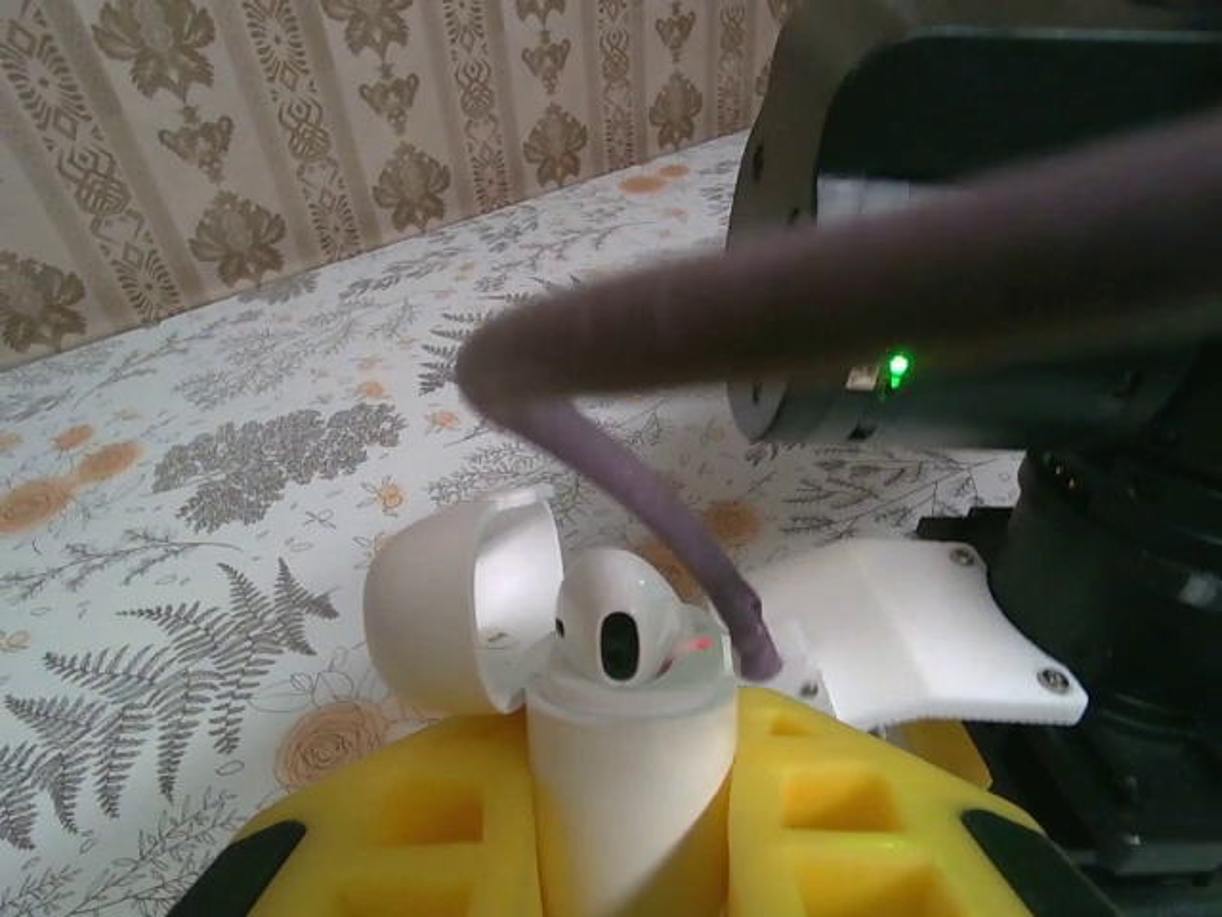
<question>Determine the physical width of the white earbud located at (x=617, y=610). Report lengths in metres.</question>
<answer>About 0.012 metres.</answer>
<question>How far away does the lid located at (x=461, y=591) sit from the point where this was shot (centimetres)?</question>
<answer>About 6.6 centimetres.</answer>
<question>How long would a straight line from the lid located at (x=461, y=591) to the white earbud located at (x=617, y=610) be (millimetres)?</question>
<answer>About 14 millimetres.</answer>
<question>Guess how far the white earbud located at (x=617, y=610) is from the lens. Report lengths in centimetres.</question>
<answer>About 6.8 centimetres.</answer>
